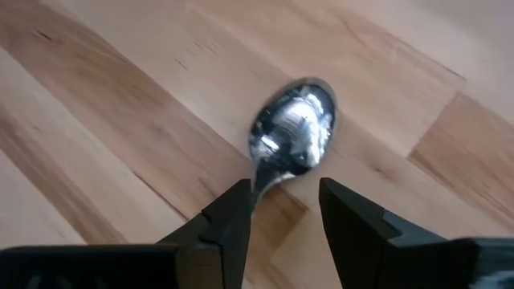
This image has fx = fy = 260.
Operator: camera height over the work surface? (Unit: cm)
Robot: 12.4
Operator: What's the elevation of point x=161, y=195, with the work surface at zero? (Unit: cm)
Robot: 0.0
